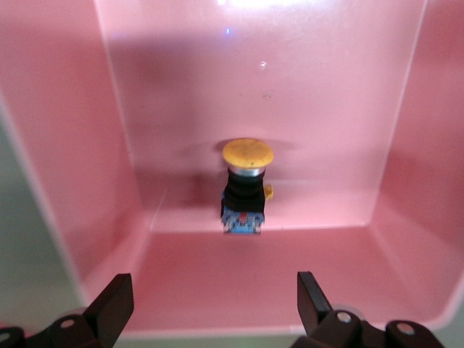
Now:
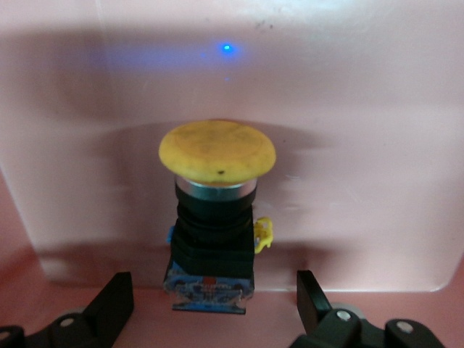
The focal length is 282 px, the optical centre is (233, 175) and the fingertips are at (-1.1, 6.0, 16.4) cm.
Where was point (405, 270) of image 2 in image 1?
[346, 213]
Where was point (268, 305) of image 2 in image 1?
[270, 235]
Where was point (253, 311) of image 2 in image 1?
[263, 237]
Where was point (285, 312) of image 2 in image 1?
[279, 238]
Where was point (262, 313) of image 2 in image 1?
[267, 238]
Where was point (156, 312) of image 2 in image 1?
[215, 236]
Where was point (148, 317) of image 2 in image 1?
[212, 239]
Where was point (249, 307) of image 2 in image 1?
[262, 233]
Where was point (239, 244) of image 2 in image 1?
[258, 196]
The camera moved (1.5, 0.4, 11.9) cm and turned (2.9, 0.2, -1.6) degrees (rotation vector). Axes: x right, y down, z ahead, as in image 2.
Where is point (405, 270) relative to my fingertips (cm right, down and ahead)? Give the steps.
Match in image 1: (346, 213)
Lens distortion: small
With the camera's turn undone = (346, 213) rotated by (-2.9, -0.2, 1.6) degrees = (344, 231)
Shift in x = 344 - 405 = -61 px
Pixels from centre = 344 - 233 = 111 px
Depth = (focal length * move right - pixels from centre * move ahead) / shift = (282 * 1.5 - 111 * 11.9) / (-61) = (423 - 1320.9) / (-61) = -897.9 / (-61) = 14.7 cm
Right of the camera = (x - centre x) * depth / focal length = (405 - 233) * 14.7 / 282 = 9.0 cm
Down from the camera = (y - centre y) * depth / focal length = (270 - 175) * 14.7 / 282 = 5.0 cm
Offset = (right, down, depth) - fingertips = (9.0, 5.0, 14.7) - (-1.1, 6.0, 16.4) = (10.1, -1.0, -1.7) cm
If I closed now, would that point be between the fingertips? no
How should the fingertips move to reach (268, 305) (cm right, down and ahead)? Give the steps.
Match in image 1: (270, 235)
Lens distortion: small
With the camera's turn undone = (270, 235) rotated by (-2.9, -0.2, 1.6) degrees = (268, 251)
Shift in y = 251 - 305 = -54 px
Pixels from centre = 251 - 175 = 76 px
Depth = (focal length * move down - pixels from centre * move ahead) / shift = (282 * 0.4 - 76 * 11.9) / (-54) = (112.8 - 904.4) / (-54) = -791.6 / (-54) = 14.7 cm
Right of the camera = (x - centre x) * depth / focal length = (268 - 233) * 14.7 / 282 = 1.8 cm
Down from the camera = (y - centre y) * depth / focal length = (305 - 175) * 14.7 / 282 = 6.8 cm
Offset = (right, down, depth) - fingertips = (1.8, 6.8, 14.7) - (-1.1, 6.0, 16.4) = (2.9, 0.8, -1.7) cm
If I closed now, would that point be between the fingertips? maybe
